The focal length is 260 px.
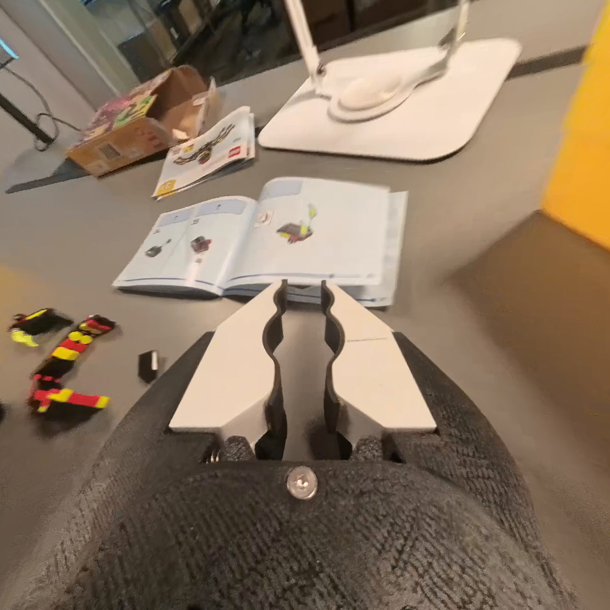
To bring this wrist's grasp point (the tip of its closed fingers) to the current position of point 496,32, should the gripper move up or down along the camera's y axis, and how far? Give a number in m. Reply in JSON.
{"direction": "up", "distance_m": 0.260}

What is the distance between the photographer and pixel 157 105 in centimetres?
42.3

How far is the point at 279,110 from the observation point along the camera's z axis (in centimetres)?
32.8

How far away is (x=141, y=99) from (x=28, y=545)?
0.50 metres

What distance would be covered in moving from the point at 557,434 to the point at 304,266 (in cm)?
15.3

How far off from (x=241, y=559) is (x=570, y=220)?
0.21 m

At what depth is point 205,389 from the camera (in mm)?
74

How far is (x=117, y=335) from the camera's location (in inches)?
9.02

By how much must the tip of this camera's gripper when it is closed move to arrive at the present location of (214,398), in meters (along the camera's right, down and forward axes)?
(-0.025, 0.040, -0.082)

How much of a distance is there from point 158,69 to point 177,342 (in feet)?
12.91

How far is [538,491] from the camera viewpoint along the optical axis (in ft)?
0.34

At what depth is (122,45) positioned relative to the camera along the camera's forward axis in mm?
2636

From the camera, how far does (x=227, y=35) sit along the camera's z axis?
3.17m

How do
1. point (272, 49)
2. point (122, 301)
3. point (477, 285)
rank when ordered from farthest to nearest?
point (272, 49), point (122, 301), point (477, 285)

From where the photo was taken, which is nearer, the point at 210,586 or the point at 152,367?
the point at 210,586

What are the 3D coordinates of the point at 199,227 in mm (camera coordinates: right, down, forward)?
(-99, -72, 240)

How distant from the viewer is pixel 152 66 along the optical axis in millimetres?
2750

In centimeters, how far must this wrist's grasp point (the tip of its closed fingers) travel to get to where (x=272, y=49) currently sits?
329.5

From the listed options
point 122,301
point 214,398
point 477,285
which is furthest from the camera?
point 122,301

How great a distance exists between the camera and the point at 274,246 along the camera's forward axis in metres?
0.20

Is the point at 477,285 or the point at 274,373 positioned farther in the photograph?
the point at 477,285

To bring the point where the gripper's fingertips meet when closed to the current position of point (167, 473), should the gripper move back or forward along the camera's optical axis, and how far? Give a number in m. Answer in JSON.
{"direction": "back", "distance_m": 0.098}

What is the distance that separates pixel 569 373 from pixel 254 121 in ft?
1.30

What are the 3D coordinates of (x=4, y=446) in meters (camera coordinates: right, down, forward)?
(-0.246, 0.116, 0.209)

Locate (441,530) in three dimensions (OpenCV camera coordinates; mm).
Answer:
(24, 39, 44)

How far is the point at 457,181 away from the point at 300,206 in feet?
0.39

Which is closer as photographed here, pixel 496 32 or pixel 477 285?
pixel 477 285
